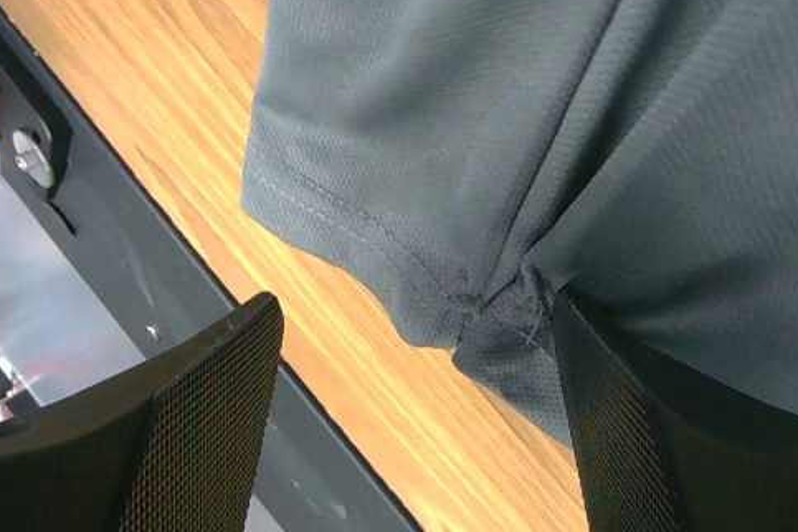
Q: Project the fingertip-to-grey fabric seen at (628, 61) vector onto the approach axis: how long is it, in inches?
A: 0.5
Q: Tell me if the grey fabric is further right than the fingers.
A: Yes
